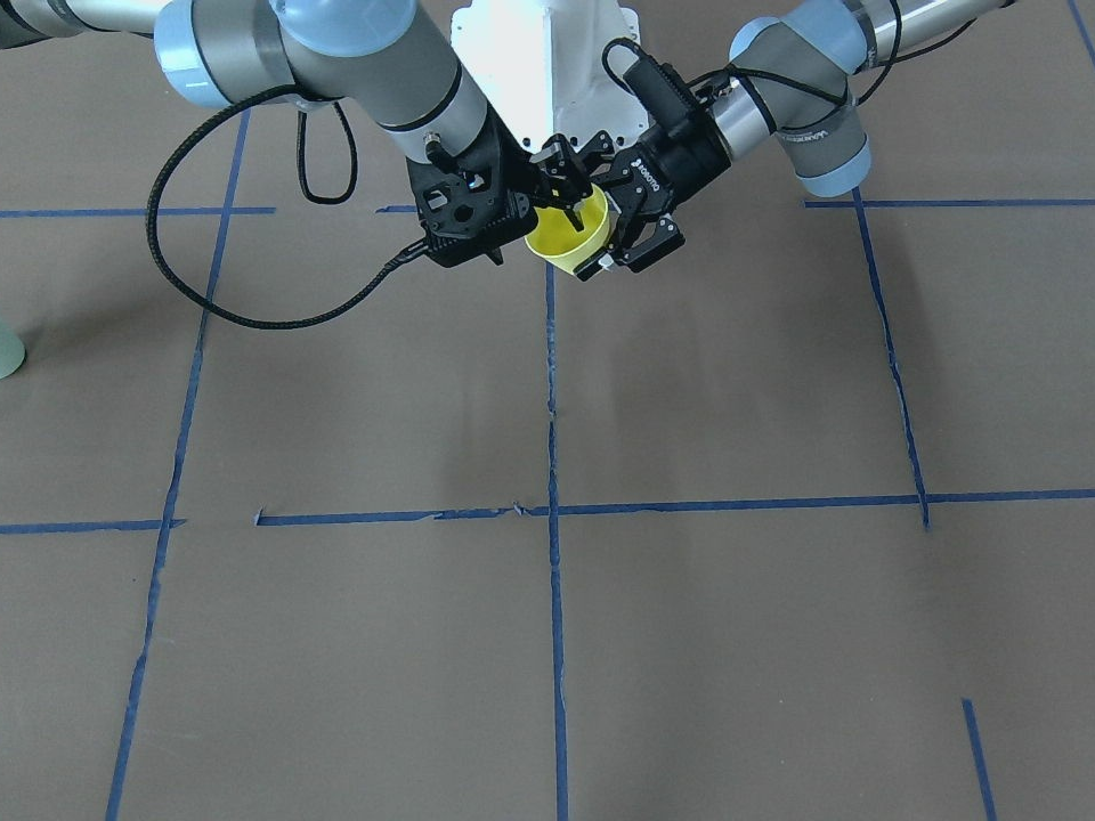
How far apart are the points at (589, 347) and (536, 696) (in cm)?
38.8
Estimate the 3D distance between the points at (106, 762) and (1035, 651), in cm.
89.6
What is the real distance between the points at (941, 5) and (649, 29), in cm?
43.7
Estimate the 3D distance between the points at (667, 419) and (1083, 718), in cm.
50.8
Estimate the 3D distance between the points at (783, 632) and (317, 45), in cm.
64.6
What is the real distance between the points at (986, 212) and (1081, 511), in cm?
40.3
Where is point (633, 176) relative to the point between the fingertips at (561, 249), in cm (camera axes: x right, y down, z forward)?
7.0, -6.3, -2.8
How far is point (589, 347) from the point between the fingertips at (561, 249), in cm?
16.9
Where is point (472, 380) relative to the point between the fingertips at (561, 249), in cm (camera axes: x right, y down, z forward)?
-10.7, 12.3, 11.6
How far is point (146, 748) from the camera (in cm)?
72.6
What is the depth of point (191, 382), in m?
0.877
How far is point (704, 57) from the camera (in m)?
1.119
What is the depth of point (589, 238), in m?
0.741
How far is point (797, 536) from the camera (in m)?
0.836
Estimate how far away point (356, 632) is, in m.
0.777
